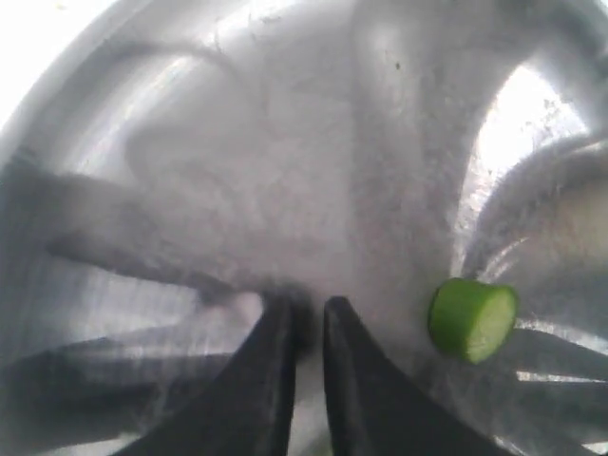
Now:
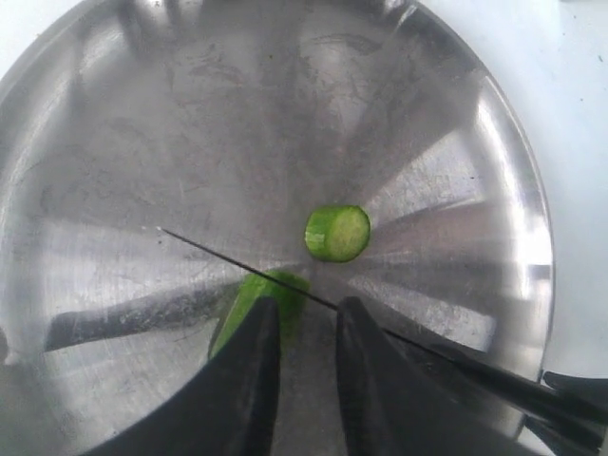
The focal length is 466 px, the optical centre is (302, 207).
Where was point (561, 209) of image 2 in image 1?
out of view
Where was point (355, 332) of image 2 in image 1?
on the gripper
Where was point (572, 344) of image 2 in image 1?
out of view
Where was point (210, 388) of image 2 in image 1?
on the gripper
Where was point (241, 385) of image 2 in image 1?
on the gripper
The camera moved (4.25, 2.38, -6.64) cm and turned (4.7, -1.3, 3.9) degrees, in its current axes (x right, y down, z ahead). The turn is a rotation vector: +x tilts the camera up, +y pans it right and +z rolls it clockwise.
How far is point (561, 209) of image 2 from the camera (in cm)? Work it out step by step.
Same point in image 1: out of view, so can't triangulate
Depth ≈ 28.5 cm
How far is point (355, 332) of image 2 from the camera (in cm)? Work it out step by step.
Same point in image 1: it moves with the camera, so can't triangulate
Depth ≈ 10.6 cm
